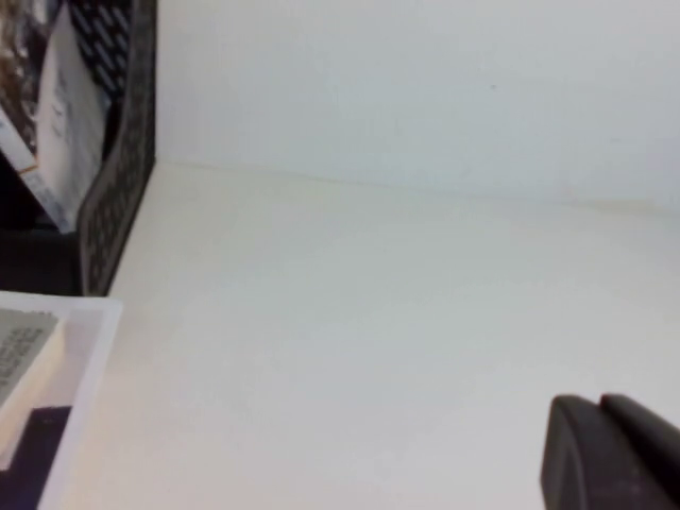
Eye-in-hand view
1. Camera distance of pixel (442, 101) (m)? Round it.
0.62 metres
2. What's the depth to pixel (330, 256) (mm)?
550 millimetres
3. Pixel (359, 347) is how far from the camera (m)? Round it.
0.47 metres
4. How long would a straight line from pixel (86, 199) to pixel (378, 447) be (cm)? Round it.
23 centimetres
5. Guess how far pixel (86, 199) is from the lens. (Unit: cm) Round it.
38 centimetres
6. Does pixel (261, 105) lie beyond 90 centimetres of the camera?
nope
